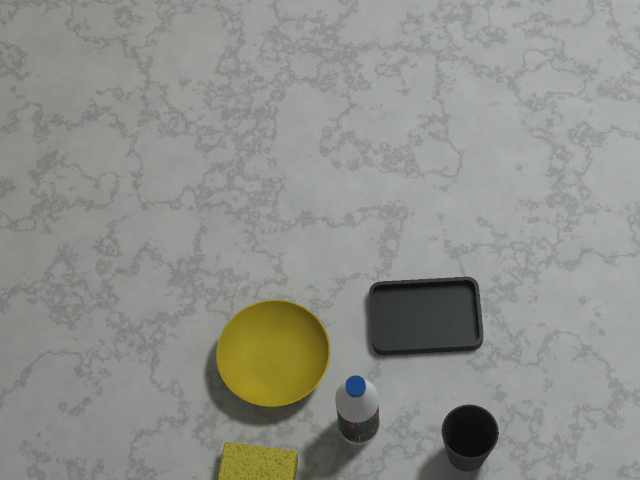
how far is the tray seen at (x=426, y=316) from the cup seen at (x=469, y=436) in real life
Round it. That's roughly 0.2 m.
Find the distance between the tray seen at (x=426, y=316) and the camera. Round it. Maybe 2.1 m.
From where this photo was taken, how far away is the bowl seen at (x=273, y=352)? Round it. Somewhere near 2.1 m.
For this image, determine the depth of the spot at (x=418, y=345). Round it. That's 2.1 m.
